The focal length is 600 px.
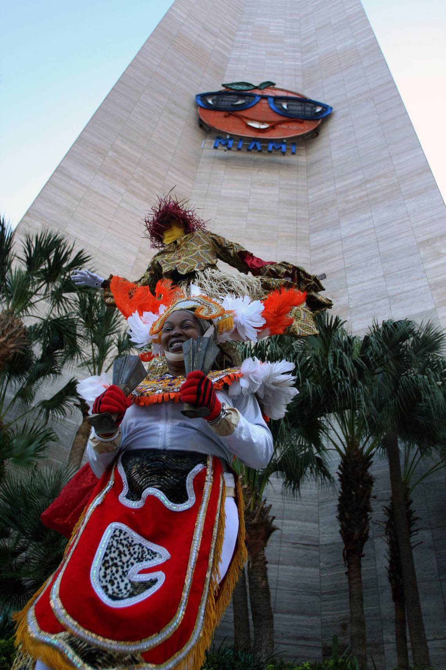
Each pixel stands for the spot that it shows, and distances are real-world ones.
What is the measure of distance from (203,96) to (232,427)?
18780mm

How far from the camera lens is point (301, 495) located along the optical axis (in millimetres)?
11078

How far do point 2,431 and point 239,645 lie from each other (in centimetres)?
405

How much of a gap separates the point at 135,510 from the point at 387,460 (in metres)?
8.90

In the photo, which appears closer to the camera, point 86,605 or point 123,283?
point 86,605

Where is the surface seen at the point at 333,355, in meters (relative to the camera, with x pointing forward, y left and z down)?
(7.67, -1.41, 0.27)

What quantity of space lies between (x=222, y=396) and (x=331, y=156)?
632 inches

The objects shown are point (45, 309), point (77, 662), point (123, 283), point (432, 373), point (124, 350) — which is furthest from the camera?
point (45, 309)

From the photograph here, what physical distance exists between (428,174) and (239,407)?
44.7 ft

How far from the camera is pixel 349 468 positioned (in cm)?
823

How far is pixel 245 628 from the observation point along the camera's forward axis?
25.2ft

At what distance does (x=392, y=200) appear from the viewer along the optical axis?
590 inches

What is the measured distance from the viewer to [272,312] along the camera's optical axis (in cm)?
357

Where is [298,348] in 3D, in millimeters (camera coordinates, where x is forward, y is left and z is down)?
(8180, -1028, 184)

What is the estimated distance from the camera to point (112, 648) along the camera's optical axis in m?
2.12

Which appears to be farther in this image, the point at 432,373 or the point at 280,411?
the point at 432,373

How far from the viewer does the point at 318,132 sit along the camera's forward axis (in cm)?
1878

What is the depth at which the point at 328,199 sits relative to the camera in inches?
648

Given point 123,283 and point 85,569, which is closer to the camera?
point 85,569

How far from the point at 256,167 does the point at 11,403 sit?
1220 cm

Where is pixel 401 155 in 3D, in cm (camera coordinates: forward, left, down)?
(1595, -476, -477)

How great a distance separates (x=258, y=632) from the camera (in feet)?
23.9

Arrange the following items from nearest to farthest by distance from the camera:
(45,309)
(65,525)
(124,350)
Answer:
(65,525), (124,350), (45,309)
